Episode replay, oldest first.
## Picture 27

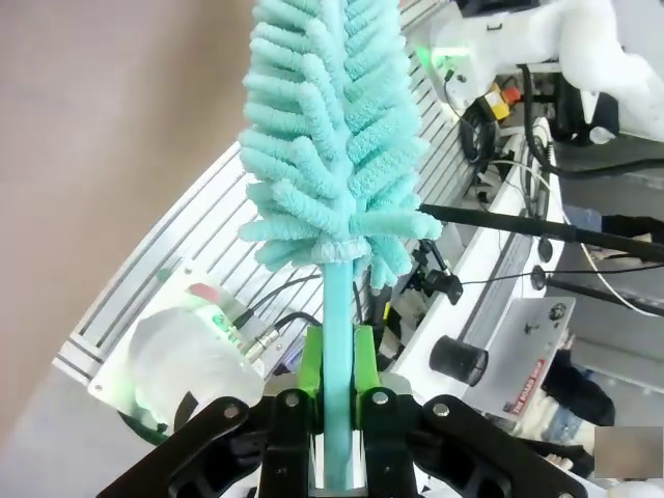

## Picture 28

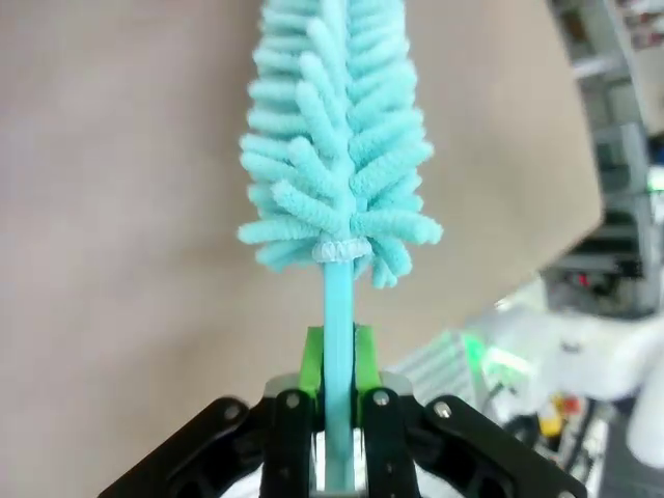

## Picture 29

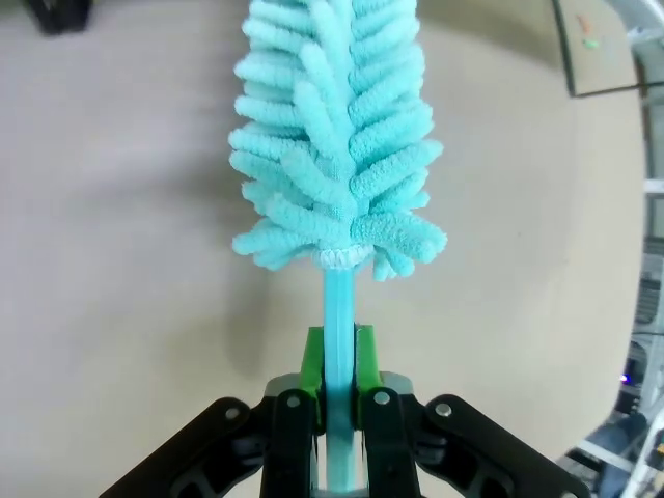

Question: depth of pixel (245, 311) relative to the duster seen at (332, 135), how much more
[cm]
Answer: Along the optical axis, pixel (245, 311) is offset behind the duster seen at (332, 135) by 8.9 cm.

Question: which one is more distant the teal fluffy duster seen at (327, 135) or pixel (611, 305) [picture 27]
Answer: In terms of distance to the camera, between the teal fluffy duster seen at (327, 135) and pixel (611, 305) the larger belongs to pixel (611, 305).

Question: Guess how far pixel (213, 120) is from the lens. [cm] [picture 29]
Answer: From the lens, pixel (213, 120) is about 17.5 cm away.

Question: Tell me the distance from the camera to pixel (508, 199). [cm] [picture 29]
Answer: The range from the camera to pixel (508, 199) is 26.1 cm.

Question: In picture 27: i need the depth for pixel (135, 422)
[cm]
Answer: Pixel (135, 422) lies at roughly 46.3 cm from the camera.

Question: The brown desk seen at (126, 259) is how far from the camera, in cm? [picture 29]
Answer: The distance between the lens and the brown desk seen at (126, 259) is 16.6 cm.

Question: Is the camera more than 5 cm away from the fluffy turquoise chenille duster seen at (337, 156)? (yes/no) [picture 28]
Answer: yes

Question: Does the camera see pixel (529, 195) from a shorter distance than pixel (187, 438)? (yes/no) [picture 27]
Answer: no

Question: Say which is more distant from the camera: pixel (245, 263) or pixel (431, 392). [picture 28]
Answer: Seen from the camera, of pixel (245, 263) and pixel (431, 392) the further one is pixel (431, 392).

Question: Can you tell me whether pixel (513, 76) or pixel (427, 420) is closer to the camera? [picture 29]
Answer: In the comparison between pixel (513, 76) and pixel (427, 420), the closer to the camera is pixel (427, 420).

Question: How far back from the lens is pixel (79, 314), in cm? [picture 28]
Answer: Seen from the camera, pixel (79, 314) lies at a depth of 22.8 cm.

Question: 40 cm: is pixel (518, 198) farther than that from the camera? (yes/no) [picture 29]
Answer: no

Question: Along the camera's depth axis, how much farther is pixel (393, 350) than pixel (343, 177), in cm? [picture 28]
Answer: The depth gap between pixel (343, 177) and the farther pixel (393, 350) is 23.4 cm.

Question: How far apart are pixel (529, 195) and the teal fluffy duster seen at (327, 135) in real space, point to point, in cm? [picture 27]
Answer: From pixel (529, 195) to the teal fluffy duster seen at (327, 135) it is 98.2 cm.

